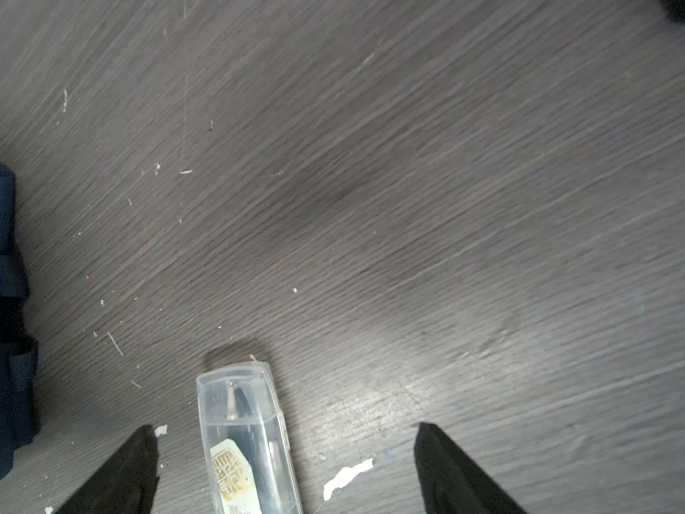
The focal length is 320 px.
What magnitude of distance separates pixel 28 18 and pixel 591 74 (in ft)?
0.90

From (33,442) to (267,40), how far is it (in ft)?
0.99

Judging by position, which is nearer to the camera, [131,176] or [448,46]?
[448,46]

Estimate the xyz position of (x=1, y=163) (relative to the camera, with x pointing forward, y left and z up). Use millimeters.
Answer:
(174, 219, 57)

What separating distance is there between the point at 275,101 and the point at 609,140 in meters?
0.12

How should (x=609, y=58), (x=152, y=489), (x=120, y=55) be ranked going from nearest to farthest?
(x=152, y=489)
(x=609, y=58)
(x=120, y=55)

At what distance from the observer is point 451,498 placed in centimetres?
8.0

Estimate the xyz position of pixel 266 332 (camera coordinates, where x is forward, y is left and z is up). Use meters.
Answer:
(0.160, 0.040, -0.036)

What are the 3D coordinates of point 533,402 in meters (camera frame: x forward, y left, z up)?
(0.143, -0.074, -0.055)

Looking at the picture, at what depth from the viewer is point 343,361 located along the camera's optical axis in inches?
6.10

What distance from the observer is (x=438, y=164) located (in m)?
0.14

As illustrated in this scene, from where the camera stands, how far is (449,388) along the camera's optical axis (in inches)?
5.81

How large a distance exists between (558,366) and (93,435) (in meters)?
0.27

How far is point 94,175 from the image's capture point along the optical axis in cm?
16.4

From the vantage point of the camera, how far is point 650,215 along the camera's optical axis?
0.13 meters

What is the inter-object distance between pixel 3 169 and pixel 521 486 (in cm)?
32.2

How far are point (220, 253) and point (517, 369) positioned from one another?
0.14 m

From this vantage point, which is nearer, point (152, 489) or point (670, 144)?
point (152, 489)

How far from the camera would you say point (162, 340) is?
17.3cm

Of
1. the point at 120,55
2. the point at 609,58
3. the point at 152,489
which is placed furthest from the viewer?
the point at 120,55

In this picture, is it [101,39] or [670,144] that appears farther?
[101,39]

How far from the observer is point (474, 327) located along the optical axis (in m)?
0.14

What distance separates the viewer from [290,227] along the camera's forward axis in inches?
5.91
